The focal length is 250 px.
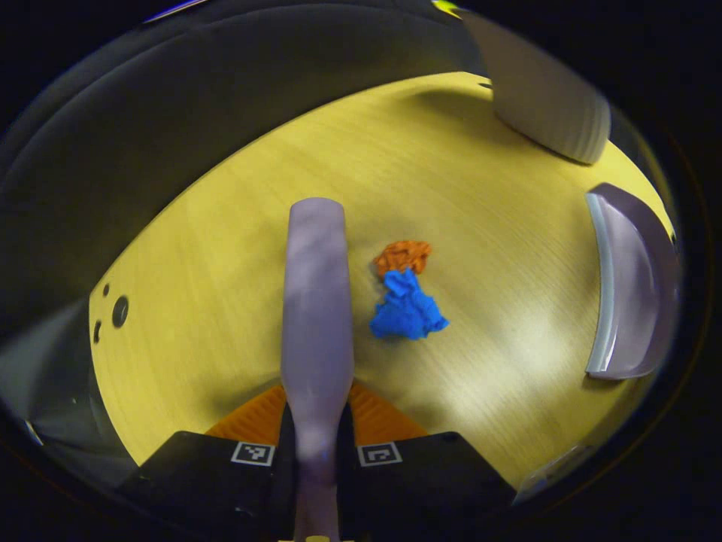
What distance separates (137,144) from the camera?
0.153 meters

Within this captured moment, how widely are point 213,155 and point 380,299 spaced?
31.5 cm

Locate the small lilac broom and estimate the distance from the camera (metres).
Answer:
(316, 300), 0.115 metres

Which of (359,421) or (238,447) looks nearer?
(238,447)

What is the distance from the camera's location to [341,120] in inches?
11.15

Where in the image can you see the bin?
[541, 94]

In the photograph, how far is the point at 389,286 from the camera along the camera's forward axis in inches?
5.84

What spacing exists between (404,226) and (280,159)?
0.193m

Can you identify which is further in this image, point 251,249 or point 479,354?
point 251,249

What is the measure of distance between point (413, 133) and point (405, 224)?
0.159 meters

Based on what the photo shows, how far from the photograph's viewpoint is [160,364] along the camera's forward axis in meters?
0.161

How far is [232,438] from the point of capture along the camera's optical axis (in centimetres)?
6.5

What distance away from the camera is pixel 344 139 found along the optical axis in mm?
258

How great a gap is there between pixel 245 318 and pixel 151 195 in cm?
26.7

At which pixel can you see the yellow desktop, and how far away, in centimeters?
[229,248], 20.9 centimeters

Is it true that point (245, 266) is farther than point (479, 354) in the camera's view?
Yes

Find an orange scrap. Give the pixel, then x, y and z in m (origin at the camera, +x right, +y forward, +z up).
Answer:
(402, 256), at (0.028, 0.158, 0.011)

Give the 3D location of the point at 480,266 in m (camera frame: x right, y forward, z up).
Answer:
(0.089, 0.164, 0.004)

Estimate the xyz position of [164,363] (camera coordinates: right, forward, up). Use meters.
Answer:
(-0.189, 0.162, -0.106)

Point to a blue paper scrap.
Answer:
(406,309)

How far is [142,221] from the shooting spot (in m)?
0.248

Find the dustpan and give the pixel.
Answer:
[621,284]

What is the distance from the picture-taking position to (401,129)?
25.3 centimetres
